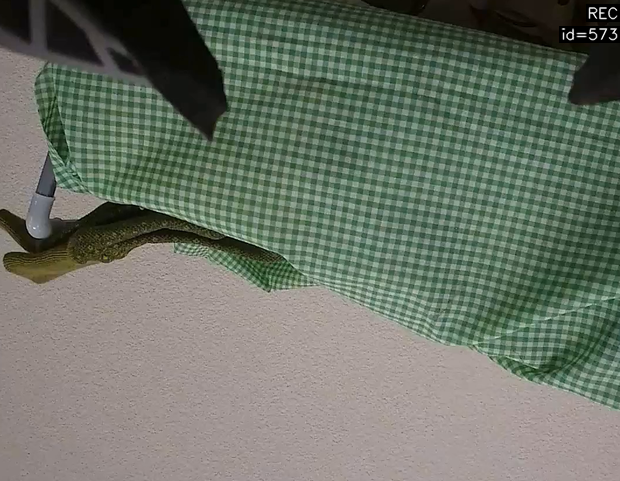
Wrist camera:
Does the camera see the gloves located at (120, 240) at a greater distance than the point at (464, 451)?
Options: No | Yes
No
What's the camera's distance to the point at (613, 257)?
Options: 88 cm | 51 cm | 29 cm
29 cm
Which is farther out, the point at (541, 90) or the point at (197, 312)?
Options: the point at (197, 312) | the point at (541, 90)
the point at (197, 312)
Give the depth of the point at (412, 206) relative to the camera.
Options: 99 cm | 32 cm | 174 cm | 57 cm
32 cm
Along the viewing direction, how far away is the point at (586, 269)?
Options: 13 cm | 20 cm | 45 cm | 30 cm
30 cm
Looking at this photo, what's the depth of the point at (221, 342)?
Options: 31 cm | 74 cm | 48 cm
74 cm
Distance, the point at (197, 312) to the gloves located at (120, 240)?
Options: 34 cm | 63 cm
34 cm
